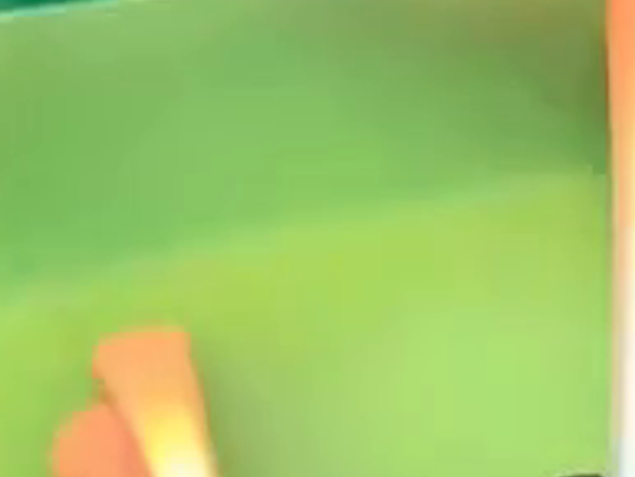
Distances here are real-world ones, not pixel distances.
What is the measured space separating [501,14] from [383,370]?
0.085m

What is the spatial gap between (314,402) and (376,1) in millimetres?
88

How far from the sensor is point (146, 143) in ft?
0.808

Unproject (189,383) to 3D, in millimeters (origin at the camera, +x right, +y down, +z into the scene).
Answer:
(-27, 32, 240)

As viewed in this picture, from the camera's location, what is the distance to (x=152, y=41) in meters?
0.231

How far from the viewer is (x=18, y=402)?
23.9cm

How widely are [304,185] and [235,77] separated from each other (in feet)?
0.114

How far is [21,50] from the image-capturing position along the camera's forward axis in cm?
22.5

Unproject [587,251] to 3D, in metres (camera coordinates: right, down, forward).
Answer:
(0.068, 0.003, 0.263)

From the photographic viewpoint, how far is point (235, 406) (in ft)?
0.784

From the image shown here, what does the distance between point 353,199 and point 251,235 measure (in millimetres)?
26

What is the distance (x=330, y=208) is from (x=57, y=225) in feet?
0.208

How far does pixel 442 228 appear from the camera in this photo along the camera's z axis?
270mm

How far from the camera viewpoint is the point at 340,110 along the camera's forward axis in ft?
0.831

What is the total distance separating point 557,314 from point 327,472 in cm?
6.9

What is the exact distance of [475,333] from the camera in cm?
24.9

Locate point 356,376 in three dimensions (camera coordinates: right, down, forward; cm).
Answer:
(0.9, 3.1, 24.2)

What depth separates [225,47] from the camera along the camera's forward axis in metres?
0.236
